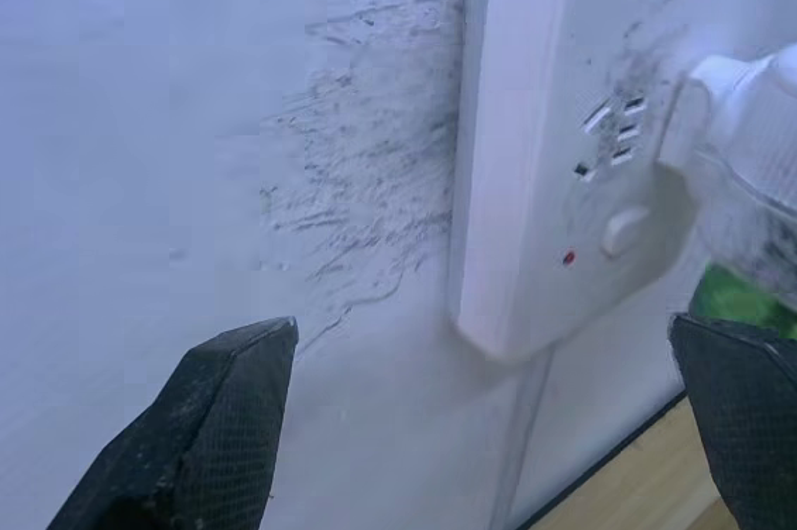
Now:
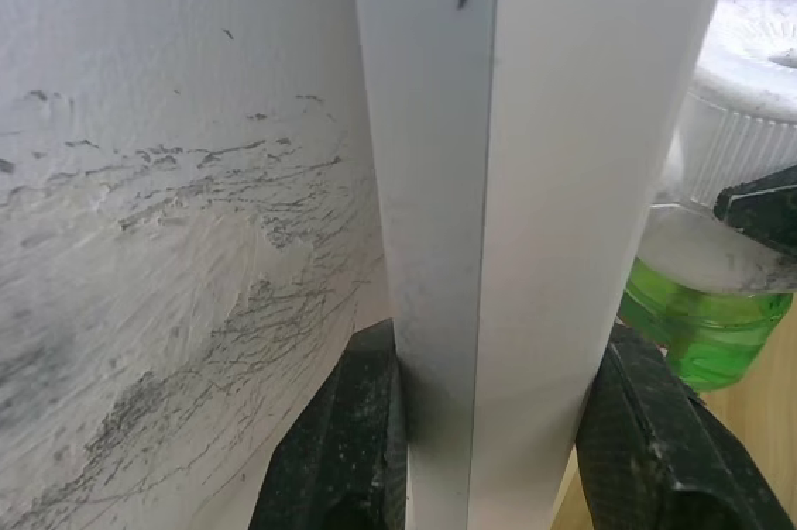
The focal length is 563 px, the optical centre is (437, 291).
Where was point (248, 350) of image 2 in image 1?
hidden
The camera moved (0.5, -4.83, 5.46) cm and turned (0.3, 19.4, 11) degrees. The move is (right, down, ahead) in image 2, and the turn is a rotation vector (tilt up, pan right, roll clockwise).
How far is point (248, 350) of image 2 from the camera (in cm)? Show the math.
Match in image 1: hidden, so can't triangulate
Depth by eye: about 11.7 cm
